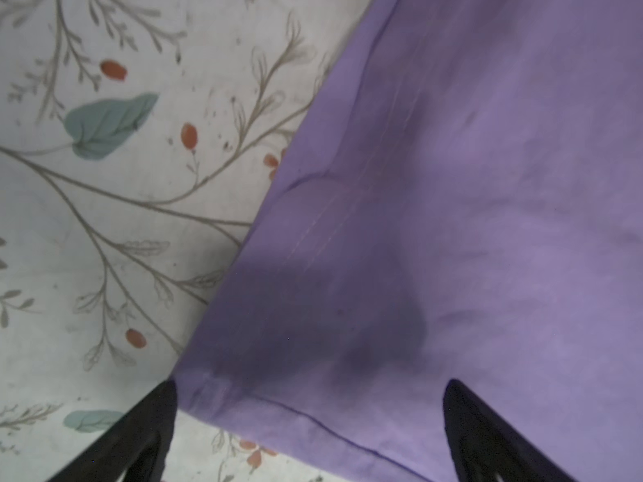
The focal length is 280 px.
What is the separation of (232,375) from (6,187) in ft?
0.325

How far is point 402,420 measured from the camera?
115 mm

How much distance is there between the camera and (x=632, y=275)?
117 mm

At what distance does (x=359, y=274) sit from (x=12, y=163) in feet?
0.411

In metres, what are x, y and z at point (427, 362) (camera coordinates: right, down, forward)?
(0.042, 0.045, 0.113)

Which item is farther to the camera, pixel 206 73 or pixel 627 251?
pixel 627 251

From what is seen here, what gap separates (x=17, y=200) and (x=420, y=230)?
14.3 cm

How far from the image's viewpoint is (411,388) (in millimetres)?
114

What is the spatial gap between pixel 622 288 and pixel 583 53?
8.6 cm

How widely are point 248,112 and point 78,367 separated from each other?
0.351ft

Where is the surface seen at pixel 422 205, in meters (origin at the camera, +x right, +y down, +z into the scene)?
(0.038, -0.012, 0.105)

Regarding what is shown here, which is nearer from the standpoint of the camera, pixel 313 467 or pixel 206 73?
pixel 206 73

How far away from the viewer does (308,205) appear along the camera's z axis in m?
0.101

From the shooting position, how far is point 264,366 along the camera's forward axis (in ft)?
0.347

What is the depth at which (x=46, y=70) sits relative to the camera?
0.284 feet

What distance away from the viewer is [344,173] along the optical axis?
101 mm

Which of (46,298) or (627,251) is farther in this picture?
(627,251)

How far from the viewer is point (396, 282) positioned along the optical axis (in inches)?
4.26

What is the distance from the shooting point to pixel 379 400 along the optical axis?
11.3cm

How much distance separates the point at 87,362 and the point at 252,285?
6.6cm

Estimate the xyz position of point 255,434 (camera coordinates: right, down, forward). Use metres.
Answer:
(-0.026, 0.072, 0.108)
